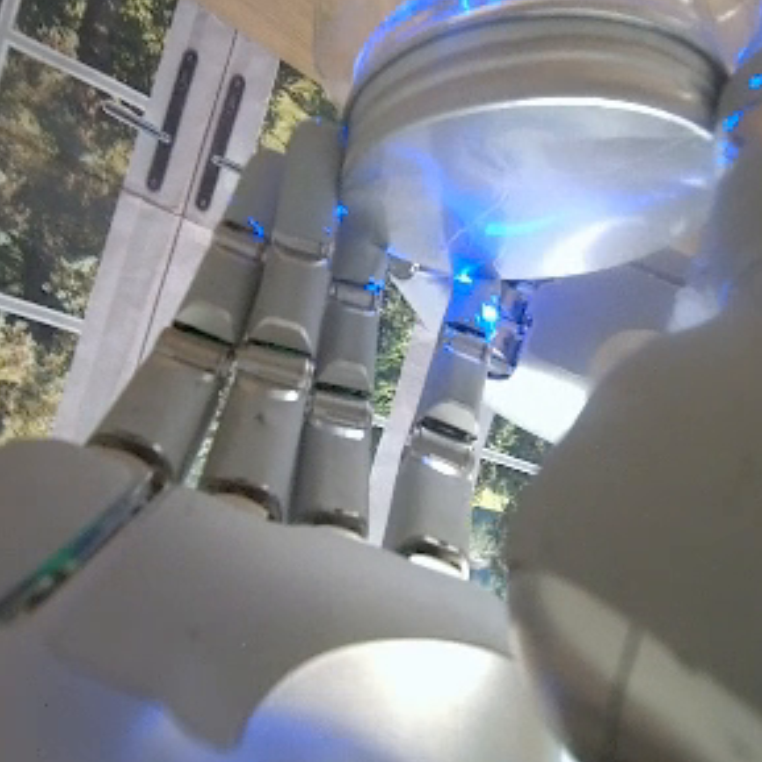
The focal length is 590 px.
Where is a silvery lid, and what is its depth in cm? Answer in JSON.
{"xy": [528, 133], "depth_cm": 10.8}
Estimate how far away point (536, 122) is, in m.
0.106
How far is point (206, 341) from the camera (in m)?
0.113
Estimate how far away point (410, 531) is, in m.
0.117
